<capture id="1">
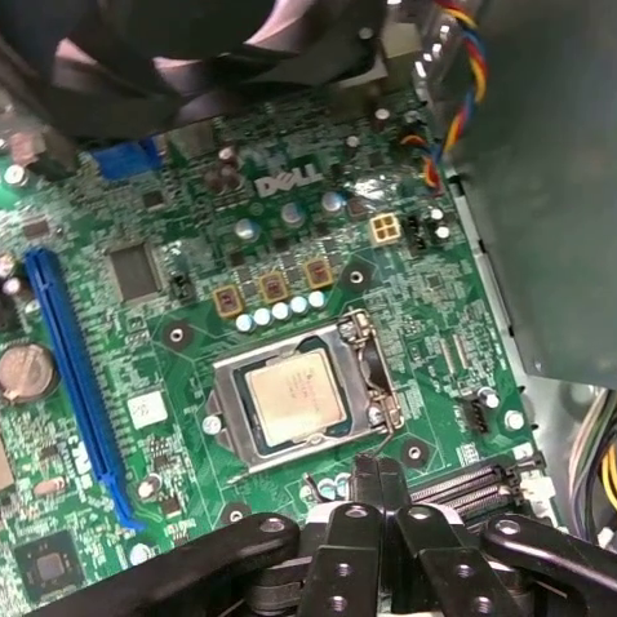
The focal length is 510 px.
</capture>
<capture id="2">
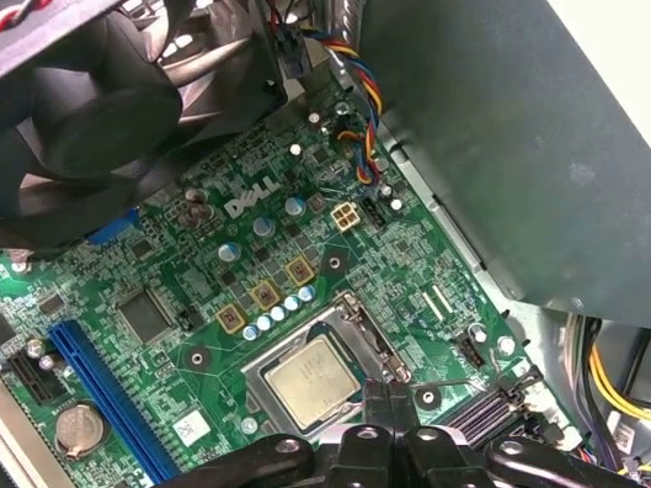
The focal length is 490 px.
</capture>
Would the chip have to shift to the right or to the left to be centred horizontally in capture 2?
right
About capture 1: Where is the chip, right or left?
left
